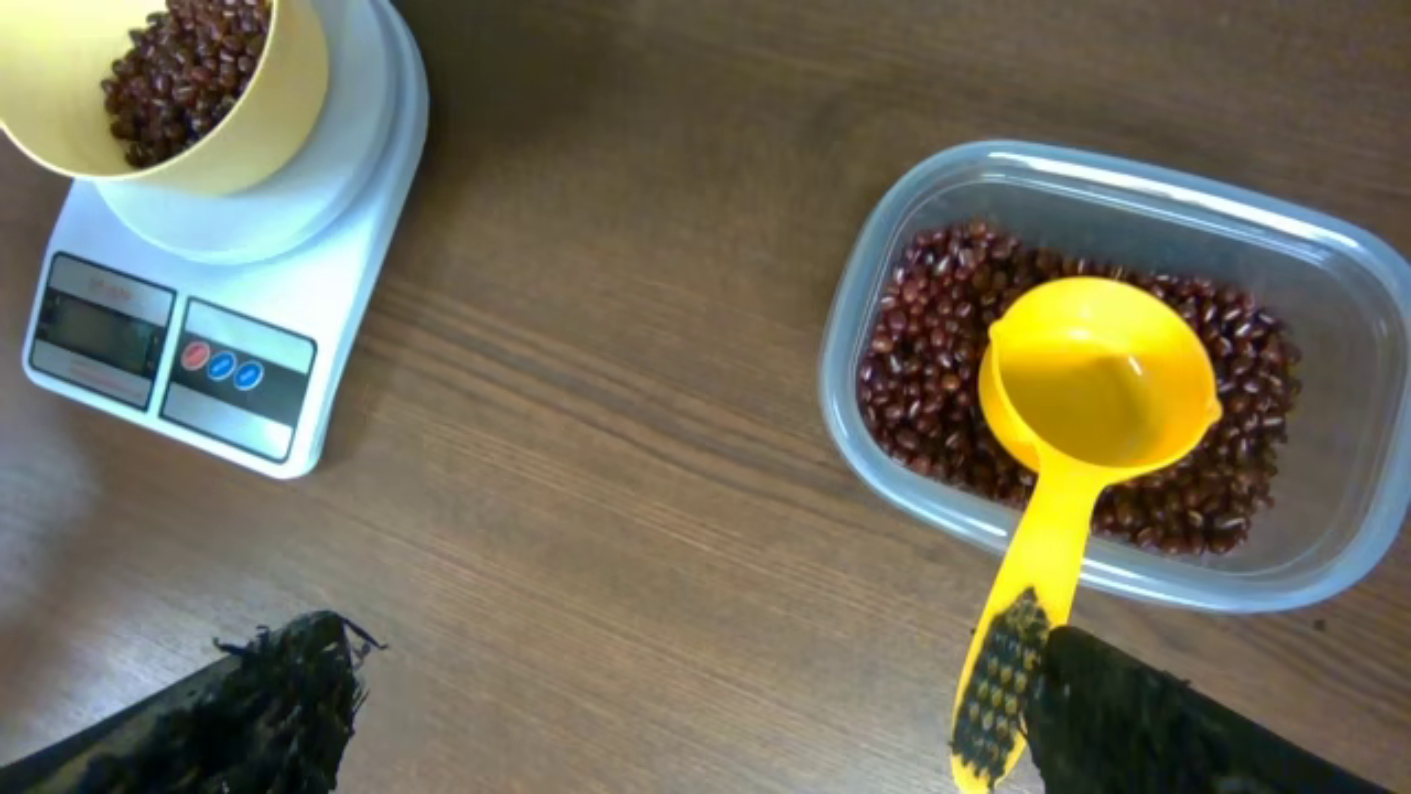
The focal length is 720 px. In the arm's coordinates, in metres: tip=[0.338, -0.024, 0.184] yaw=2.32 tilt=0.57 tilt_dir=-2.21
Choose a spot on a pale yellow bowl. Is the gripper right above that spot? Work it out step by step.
Pale yellow bowl: pixel (67, 40)
Spot straight below the gripper: (758, 548)
Error right in the image ≈ -0.271 m
Error up in the image ≈ 0.199 m
Image right, in the arm's axes = (cos(yaw), sin(yaw)) = (cos(2.32), sin(2.32)) = (-0.681, 0.732)
Image up, in the arm's axes = (-sin(yaw), cos(yaw)) = (-0.732, -0.681)
Move = error right × image right + error up × image up = -0.271 × (-0.681, 0.732) + 0.199 × (-0.732, -0.681) = (0.039, -0.334) m
New position = tip + move = (0.338, -0.024) + (0.039, -0.334) = (0.377, -0.358) m
Length of the move = √(0.039² + (-0.334)²) = 0.336 m
Lined up (within 0.02 m)? 0.336 ≥ 0.02, so no
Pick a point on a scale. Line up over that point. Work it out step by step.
Scale: pixel (203, 296)
Spot straight below the gripper: (758, 548)
Error right in the image ≈ -0.239 m
Error up in the image ≈ 0.105 m
Image right, in the arm's axes = (cos(yaw), sin(yaw)) = (cos(2.32), sin(2.32)) = (-0.681, 0.732)
Image up, in the arm's axes = (-sin(yaw), cos(yaw)) = (-0.732, -0.681)
Move = error right × image right + error up × image up = -0.239 × (-0.681, 0.732) + 0.105 × (-0.732, -0.681) = (0.086, -0.246) m
New position = tip + move = (0.338, -0.024) + (0.086, -0.246) = (0.424, -0.270) m
Length of the move = √(0.086² + (-0.246)²) = 0.261 m
Lined up to begin with (within 0.02 m)? 0.261 ≥ 0.02, so no
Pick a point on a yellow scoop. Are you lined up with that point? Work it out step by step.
Yellow scoop: pixel (1099, 404)
Spot straight below the gripper: (758, 548)
Error right in the image ≈ 0.113 m
Error up in the image ≈ 0.051 m
Image right, in the arm's axes = (cos(yaw), sin(yaw)) = (cos(2.32), sin(2.32)) = (-0.681, 0.732)
Image up, in the arm's axes = (-sin(yaw), cos(yaw)) = (-0.732, -0.681)
Move = error right × image right + error up × image up = 0.113 × (-0.681, 0.732) + 0.051 × (-0.732, -0.681) = (-0.114, 0.048) m
New position = tip + move = (0.338, -0.024) + (-0.114, 0.048) = (0.224, 0.024) m
Length of the move = √((-0.114)² + 0.048²) = 0.124 m
Lined up (within 0.02 m)? 0.124 ≥ 0.02, so no
